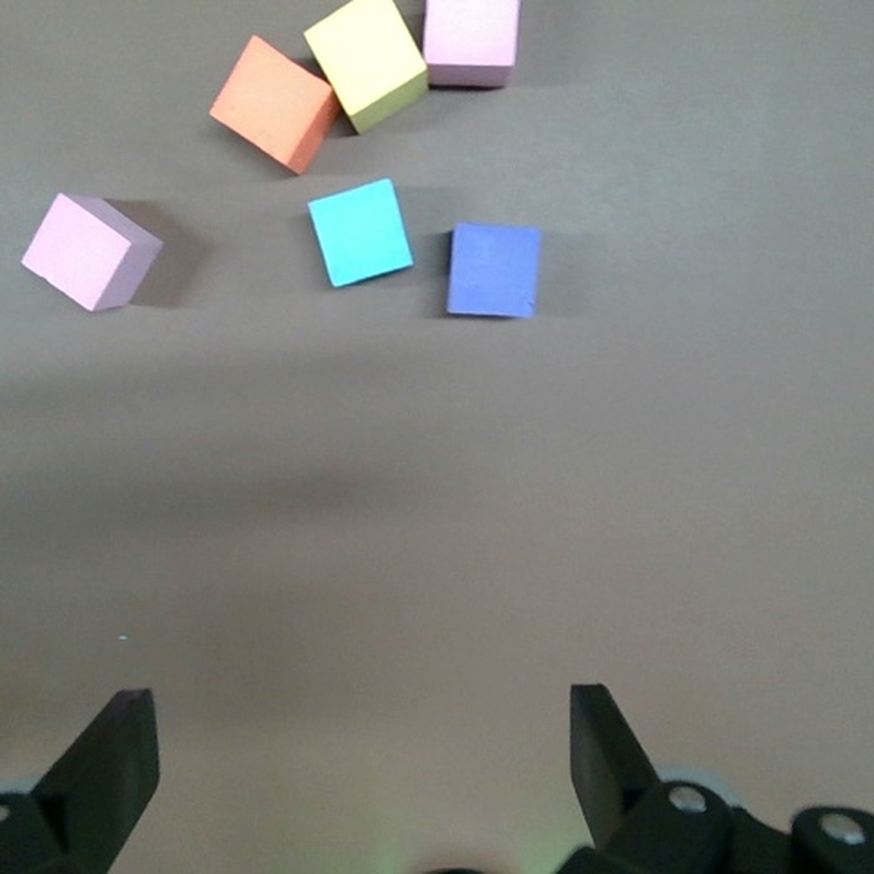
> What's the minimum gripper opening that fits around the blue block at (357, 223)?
approx. 2.4 inches
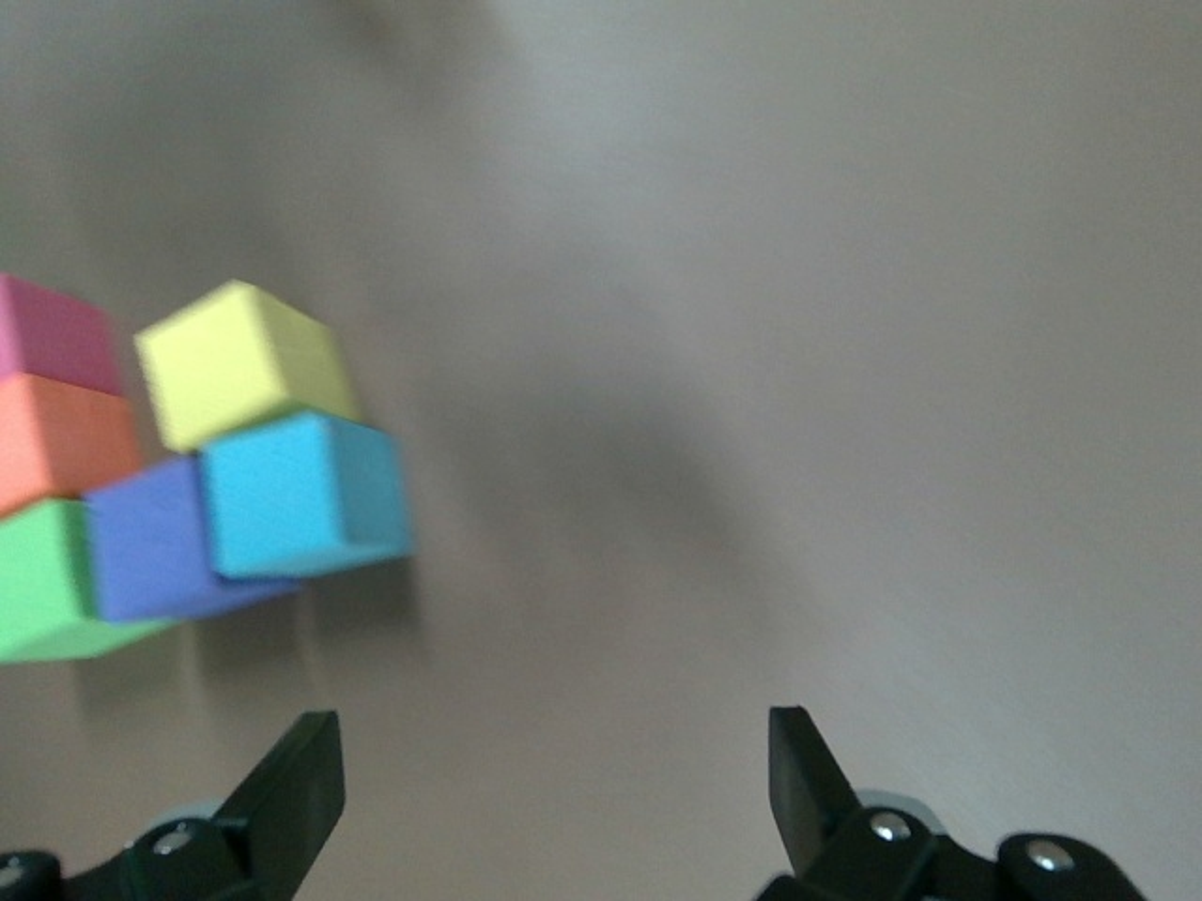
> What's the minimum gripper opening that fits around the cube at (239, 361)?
approx. 3.4 inches
